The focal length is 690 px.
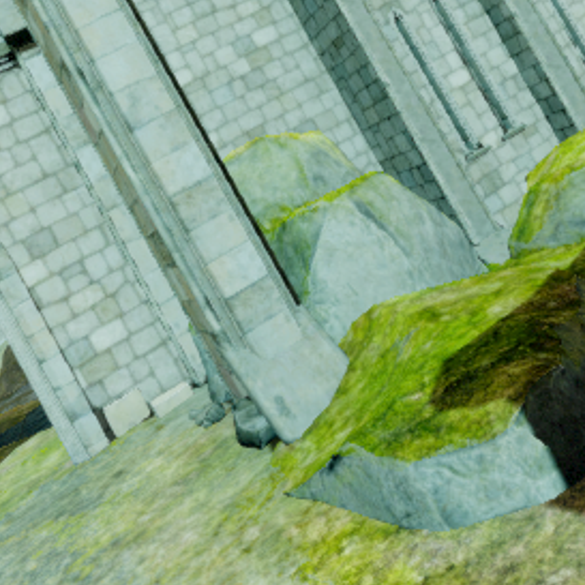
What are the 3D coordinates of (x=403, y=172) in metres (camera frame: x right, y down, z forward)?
(1.98, -2.26, 12.49)

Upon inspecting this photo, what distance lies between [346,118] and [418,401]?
9399 millimetres

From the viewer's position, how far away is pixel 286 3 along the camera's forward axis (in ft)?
41.2

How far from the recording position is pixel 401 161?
1235 centimetres

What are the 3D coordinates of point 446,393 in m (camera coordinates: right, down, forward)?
(0.89, 0.55, 4.36)

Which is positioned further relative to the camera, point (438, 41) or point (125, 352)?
point (438, 41)

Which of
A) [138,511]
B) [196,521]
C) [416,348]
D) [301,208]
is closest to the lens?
[416,348]

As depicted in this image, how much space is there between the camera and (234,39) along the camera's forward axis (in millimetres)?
12224

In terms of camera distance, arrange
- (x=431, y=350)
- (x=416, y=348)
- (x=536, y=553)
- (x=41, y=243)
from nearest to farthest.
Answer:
(x=536, y=553)
(x=431, y=350)
(x=416, y=348)
(x=41, y=243)

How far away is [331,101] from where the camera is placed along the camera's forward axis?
12844mm

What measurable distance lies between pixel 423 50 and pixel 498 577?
1067 centimetres

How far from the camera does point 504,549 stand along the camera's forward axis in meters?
3.67

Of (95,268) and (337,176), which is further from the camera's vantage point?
(95,268)

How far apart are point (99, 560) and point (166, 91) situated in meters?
4.15

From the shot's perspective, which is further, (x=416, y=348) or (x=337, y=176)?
(x=337, y=176)

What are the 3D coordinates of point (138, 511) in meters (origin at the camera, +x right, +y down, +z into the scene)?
(-1.49, 1.97, 6.81)

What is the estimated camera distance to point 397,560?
4.03 metres

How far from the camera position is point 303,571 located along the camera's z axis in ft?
14.5

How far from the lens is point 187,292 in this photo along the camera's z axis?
7329 millimetres

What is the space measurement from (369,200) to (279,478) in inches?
122

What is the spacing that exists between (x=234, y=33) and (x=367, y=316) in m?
7.69

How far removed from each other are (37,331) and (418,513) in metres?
7.12

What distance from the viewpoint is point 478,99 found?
12731 millimetres
